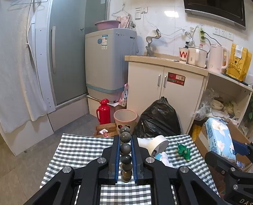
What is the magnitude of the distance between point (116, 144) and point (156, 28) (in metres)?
1.42

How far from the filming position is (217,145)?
10.7cm

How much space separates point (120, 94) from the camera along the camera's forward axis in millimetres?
1239

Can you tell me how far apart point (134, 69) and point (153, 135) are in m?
0.61

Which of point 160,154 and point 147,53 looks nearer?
point 160,154

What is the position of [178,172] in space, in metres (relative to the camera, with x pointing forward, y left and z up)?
(0.062, -0.037, -0.048)

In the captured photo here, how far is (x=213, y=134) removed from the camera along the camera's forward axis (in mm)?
123

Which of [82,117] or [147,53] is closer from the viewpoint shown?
[147,53]

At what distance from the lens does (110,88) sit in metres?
1.14

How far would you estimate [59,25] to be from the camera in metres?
0.82

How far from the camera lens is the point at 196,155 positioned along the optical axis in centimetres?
34.0

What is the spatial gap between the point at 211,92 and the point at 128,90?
2.705 feet

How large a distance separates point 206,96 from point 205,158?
3.155 feet

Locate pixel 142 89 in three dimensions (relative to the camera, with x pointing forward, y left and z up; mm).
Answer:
(1047, -149, 125)

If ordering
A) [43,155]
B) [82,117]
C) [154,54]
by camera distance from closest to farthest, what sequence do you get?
[43,155] < [154,54] < [82,117]

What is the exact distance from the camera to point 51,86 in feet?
3.32

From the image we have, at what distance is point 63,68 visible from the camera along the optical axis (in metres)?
1.07

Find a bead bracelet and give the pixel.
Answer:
(125, 148)
